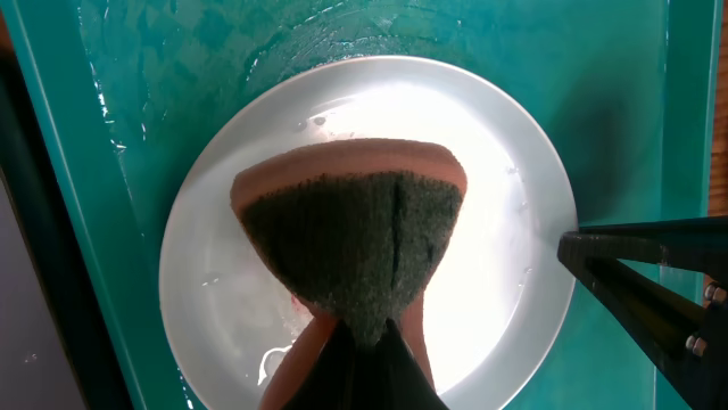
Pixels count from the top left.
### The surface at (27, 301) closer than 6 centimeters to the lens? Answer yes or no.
No

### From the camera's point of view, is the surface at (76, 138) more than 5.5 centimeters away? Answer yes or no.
Yes

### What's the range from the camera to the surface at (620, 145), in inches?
The surface at (620, 145) sits about 7.8 inches away.

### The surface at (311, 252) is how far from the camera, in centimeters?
Estimated at 8.8 centimeters.

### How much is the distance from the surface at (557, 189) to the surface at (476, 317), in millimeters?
Looks like 78 millimeters.

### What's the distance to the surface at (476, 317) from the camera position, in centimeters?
19.7 centimeters.

